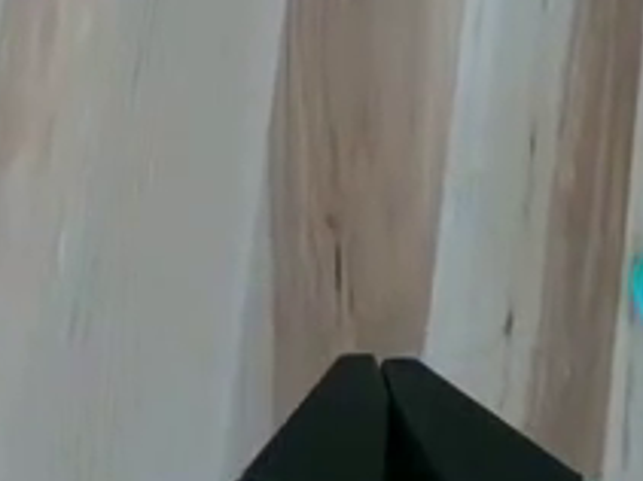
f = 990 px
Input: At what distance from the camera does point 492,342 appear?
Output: 237 millimeters
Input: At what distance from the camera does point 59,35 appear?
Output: 250 millimeters
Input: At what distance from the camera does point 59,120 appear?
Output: 247 millimeters
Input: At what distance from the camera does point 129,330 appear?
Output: 240 millimeters
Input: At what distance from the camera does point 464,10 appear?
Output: 247 millimeters
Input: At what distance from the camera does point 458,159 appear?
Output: 242 millimeters
